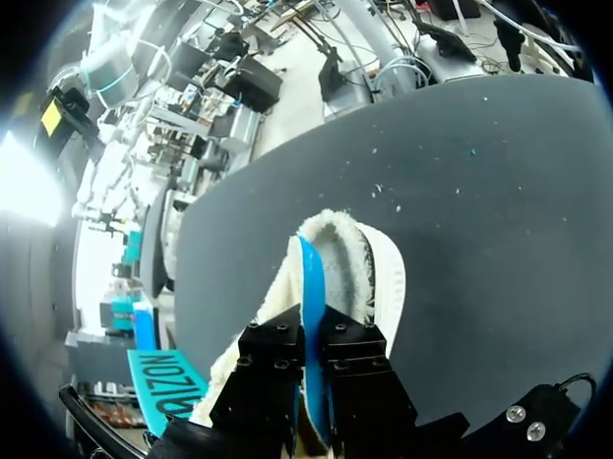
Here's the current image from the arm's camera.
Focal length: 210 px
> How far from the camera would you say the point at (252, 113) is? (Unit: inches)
70
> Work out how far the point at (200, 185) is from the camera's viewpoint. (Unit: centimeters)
267
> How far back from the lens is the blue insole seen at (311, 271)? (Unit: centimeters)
10
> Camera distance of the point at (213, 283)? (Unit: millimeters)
316
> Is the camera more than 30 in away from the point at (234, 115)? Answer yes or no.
yes
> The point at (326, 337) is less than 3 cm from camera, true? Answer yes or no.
no
